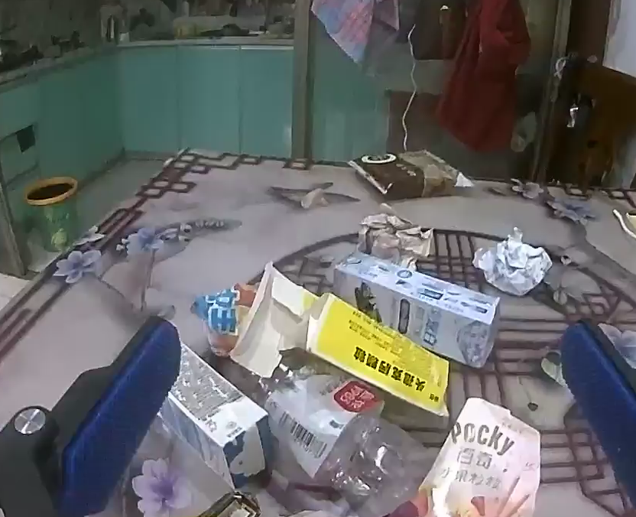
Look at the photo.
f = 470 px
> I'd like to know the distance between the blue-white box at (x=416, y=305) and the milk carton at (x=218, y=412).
Roughly 0.186 m
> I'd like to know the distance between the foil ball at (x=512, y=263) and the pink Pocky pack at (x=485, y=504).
Roughly 0.282 m
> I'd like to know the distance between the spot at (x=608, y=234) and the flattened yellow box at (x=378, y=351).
Roughly 0.468 m
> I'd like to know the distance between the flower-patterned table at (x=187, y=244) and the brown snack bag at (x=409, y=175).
Roughly 0.319 m
